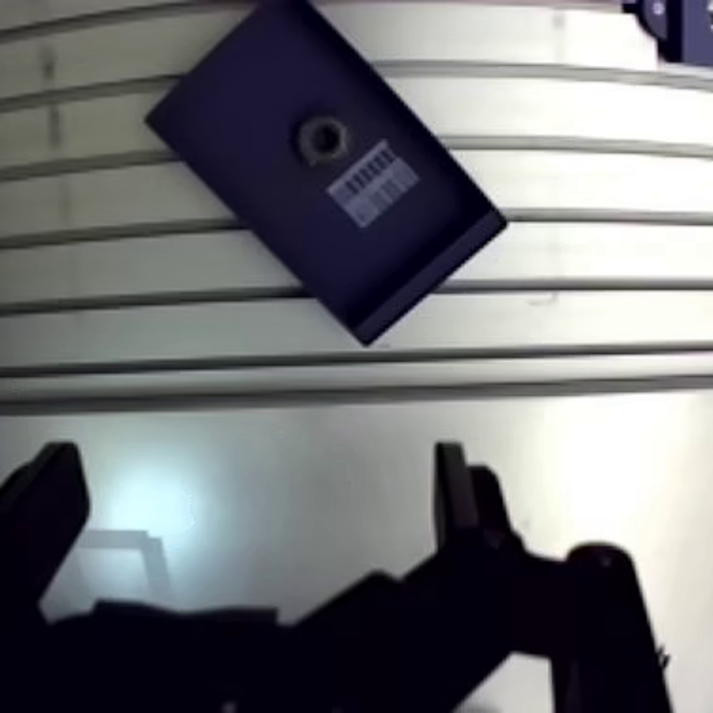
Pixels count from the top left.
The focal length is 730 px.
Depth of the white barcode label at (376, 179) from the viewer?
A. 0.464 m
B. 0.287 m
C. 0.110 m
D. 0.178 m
A
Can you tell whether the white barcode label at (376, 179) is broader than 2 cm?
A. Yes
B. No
A
